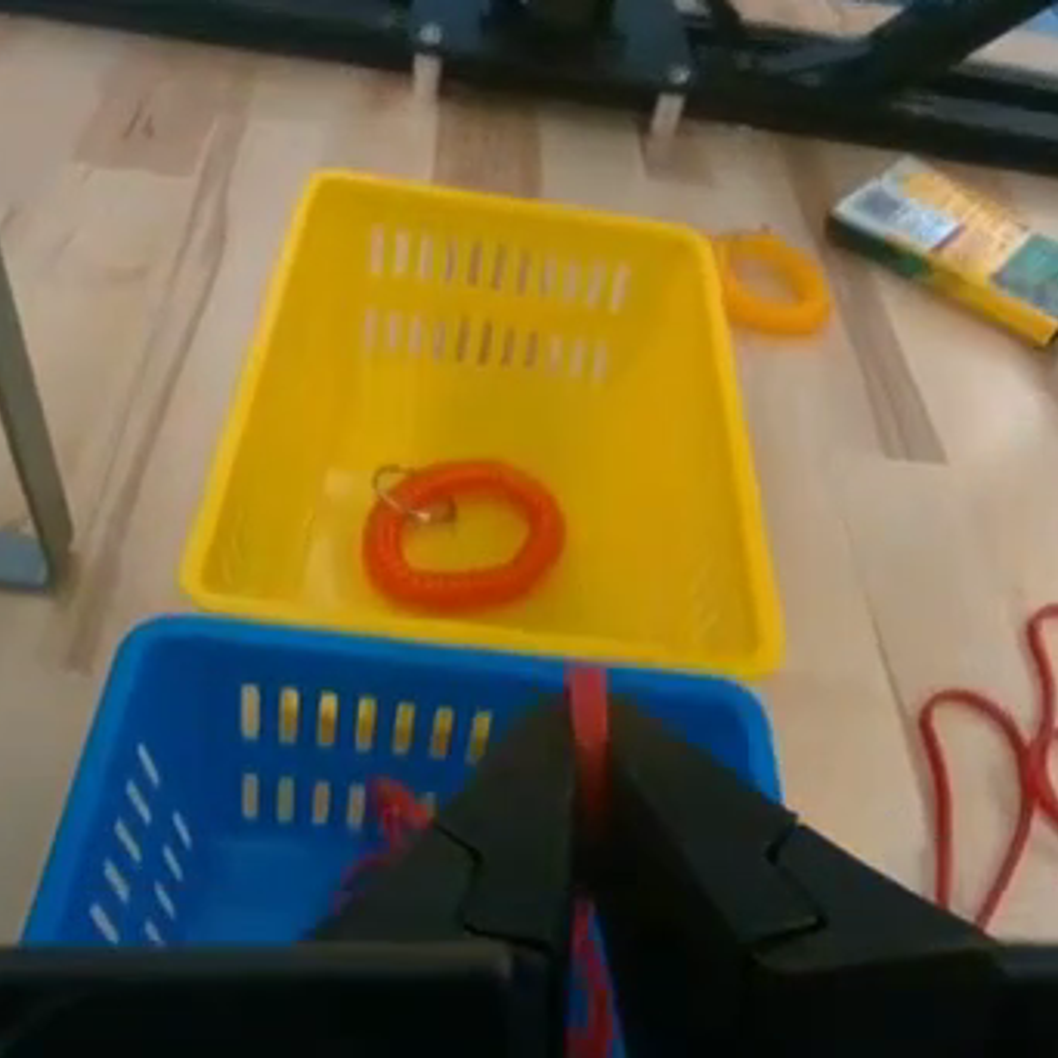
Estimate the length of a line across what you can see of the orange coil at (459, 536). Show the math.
Physical size ≈ 5.2 cm
Opposite edges: (366, 536), (564, 536)
Size in pixels = 564 - 366 = 198 px
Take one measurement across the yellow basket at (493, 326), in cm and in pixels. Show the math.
Physical size ≈ 11.3 cm
Opposite edges: (238, 387), (751, 455)
Size in pixels = √((751 - 238)² + (455 - 387)²) = 517 px
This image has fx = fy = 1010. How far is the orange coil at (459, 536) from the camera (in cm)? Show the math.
Distance from the camera = focal length × physical size / size in pixels = 1010 × 5.2 / 198 = 26.5 cm
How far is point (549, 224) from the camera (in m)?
0.28
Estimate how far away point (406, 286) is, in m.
0.29
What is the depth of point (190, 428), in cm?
28.4
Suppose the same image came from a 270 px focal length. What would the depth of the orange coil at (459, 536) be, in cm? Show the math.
Distance from the camera = focal length × physical size / size in pixels = 270 × 5.2 / 198 = 7.1 cm
